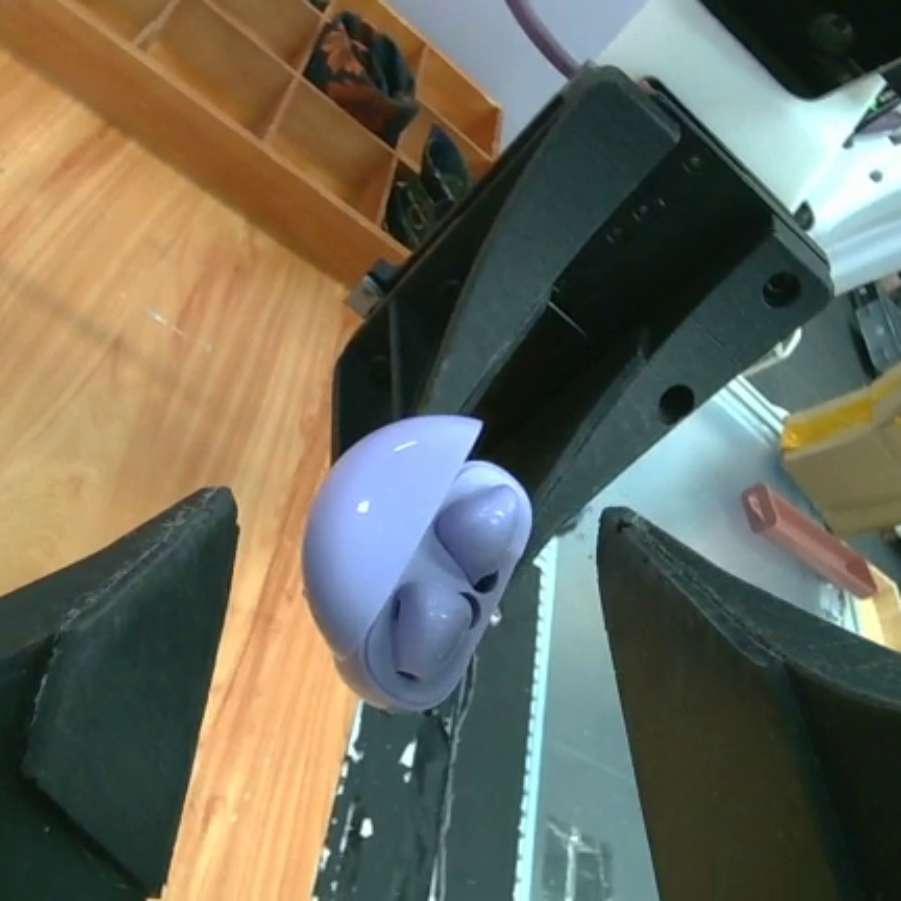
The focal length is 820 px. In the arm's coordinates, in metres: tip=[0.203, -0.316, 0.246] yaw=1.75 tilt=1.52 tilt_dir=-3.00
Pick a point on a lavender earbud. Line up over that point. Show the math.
Lavender earbud: pixel (416, 537)
Where the gripper would land: (409, 508)
Gap right in the picture ≈ -0.010 m
Gap up in the picture ≈ -0.014 m
Picture right, in the arm's axes = (cos(yaw), sin(yaw)) = (cos(1.75), sin(1.75)) = (-0.178, 0.984)
Picture up, in the arm's axes = (-sin(yaw), cos(yaw)) = (-0.984, -0.178)
Move = gap right × picture right + gap up × picture up = -0.010 × (-0.178, 0.984) + (-0.014) × (-0.984, -0.178) = (0.016, -0.007) m
Goal = tip + move = (0.203, -0.316) + (0.016, -0.007) = (0.219, -0.323) m
Length of the move = √(0.016² + (-0.007)²) = 0.017 m
Lined up already (within 0.02 m)? 0.017 < 0.02, so yes
